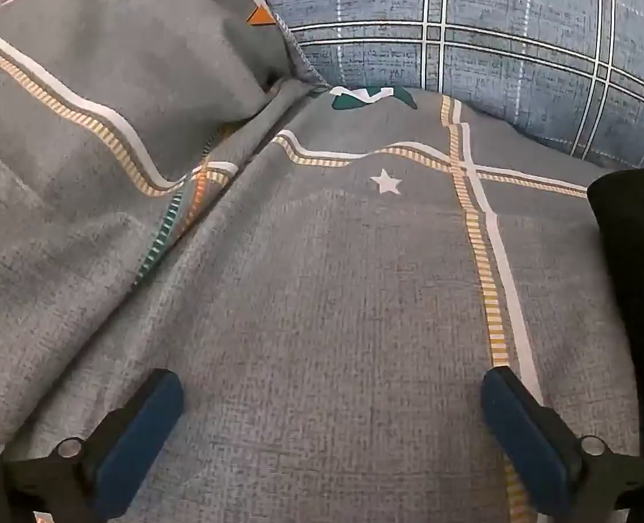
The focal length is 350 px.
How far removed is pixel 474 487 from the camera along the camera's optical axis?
0.082 metres

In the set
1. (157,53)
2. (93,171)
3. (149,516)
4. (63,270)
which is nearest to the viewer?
(149,516)

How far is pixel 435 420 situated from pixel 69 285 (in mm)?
134

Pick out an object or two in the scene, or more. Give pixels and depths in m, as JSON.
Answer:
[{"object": "bunched grey duvet", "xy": [62, 112], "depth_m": 0.122}, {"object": "grey patterned bedsheet", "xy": [337, 295], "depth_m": 0.131}]

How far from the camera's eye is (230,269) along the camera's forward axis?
140 mm

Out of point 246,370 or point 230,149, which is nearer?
point 246,370

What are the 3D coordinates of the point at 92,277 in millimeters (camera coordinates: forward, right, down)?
(112, -86, 5)

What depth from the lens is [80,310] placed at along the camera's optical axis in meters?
0.105

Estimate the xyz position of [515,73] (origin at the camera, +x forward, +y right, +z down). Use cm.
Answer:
(25.6, 17.5, -17.5)

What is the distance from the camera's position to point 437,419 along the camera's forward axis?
0.099 metres

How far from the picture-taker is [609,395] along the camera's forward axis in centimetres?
9.1

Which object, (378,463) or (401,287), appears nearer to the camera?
(378,463)

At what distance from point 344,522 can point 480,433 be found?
50mm

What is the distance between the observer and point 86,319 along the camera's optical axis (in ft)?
0.346

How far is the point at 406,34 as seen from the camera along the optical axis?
25.7 cm

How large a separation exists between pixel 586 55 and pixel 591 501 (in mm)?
362

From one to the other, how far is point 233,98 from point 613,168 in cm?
31.0

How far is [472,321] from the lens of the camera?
122mm
